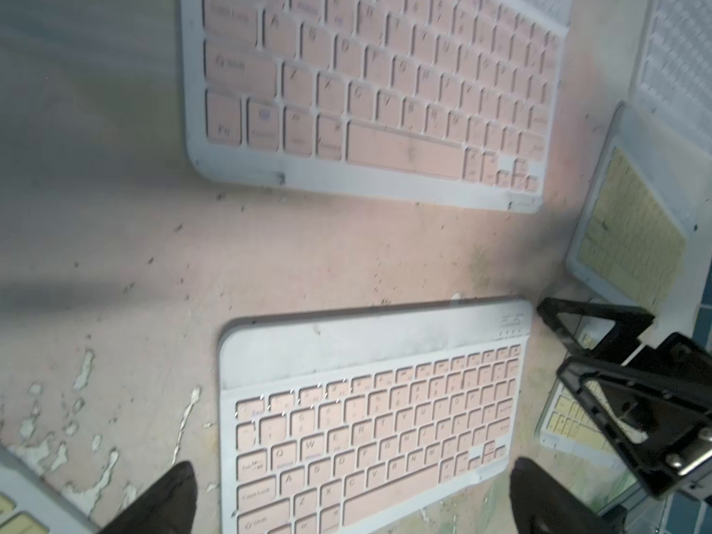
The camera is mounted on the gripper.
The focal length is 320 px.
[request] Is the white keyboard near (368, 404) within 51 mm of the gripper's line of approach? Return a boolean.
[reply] false
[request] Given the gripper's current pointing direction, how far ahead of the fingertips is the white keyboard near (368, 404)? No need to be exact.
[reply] 9 cm
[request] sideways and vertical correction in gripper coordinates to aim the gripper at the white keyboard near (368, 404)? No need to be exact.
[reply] 1 cm right, 7 cm down
